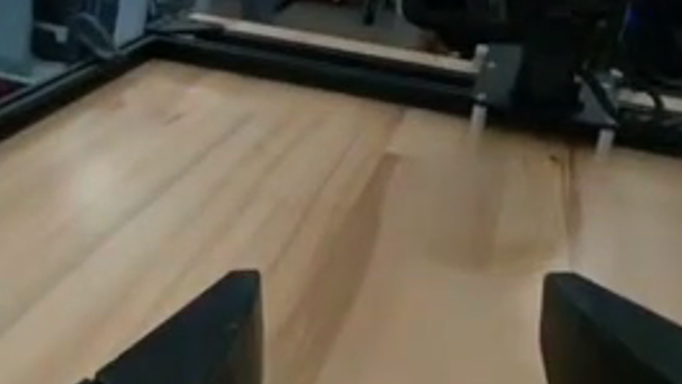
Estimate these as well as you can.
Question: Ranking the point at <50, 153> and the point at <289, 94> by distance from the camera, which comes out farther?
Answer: the point at <289, 94>

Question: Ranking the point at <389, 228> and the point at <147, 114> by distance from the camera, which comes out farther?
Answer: the point at <147, 114>

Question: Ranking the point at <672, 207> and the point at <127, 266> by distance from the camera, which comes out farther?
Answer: the point at <672, 207>

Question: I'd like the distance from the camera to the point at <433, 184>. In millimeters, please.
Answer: 598 mm

